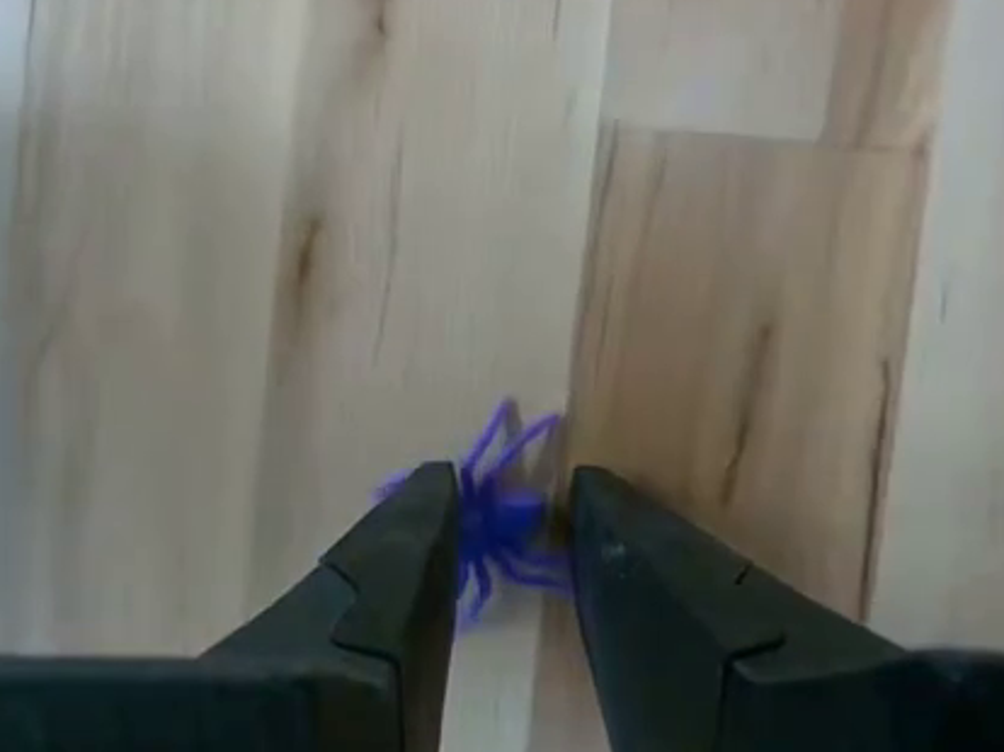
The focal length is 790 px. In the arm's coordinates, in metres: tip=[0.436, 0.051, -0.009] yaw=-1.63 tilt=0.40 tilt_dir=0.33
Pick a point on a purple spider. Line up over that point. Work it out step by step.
Purple spider: pixel (500, 510)
Spot straight below the gripper: (521, 505)
Gap right in the image ~ -0.003 m
Gap up in the image ~ -0.001 m
Image right, in the arm's axes = (cos(yaw), sin(yaw)) = (cos(-1.63), sin(-1.63)) = (-0.059, -0.998)
Image up, in the arm's axes = (-sin(yaw), cos(yaw)) = (0.998, -0.059)
Move = gap right * image right + gap up * image up = -0.003 * (-0.059, -0.998) + (-0.001) * (0.998, -0.059) = (-0.001, 0.003) m
Goal = tip + move = (0.436, 0.051) + (-0.001, 0.003) = (0.435, 0.054) m
Length of the move = sqrt((-0.001)**2 + 0.003**2) = 0.003 m
Lined up before moving (within 0.02 m)? 0.003 < 0.02, so yes
